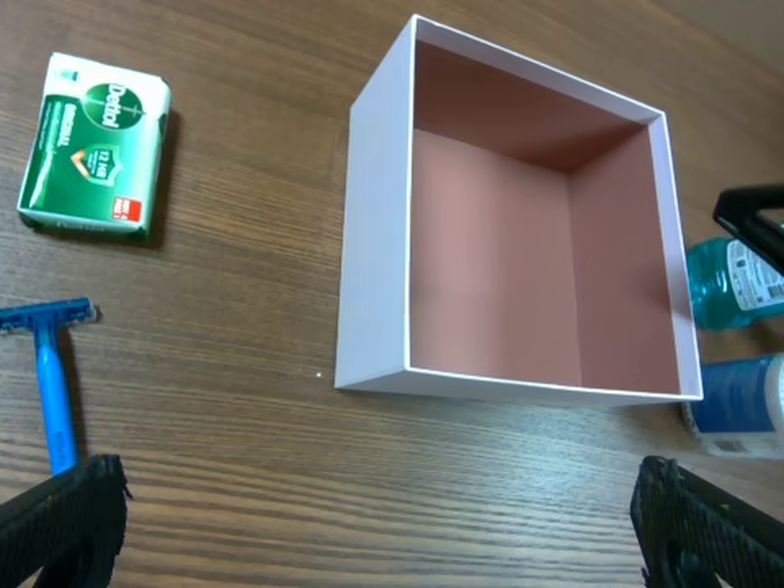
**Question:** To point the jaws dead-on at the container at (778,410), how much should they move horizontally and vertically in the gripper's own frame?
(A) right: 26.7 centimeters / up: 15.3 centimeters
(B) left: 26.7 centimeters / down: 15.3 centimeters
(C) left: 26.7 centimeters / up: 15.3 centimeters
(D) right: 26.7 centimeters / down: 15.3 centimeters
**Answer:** (D) right: 26.7 centimeters / down: 15.3 centimeters

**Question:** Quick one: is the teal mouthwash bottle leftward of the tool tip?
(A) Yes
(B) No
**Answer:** (B) No

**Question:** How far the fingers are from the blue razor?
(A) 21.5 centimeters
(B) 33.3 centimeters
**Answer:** (A) 21.5 centimeters

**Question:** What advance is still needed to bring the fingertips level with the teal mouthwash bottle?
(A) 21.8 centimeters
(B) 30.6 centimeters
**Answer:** (B) 30.6 centimeters

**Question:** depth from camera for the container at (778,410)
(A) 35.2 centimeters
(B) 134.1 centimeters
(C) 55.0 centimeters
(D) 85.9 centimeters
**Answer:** (A) 35.2 centimeters

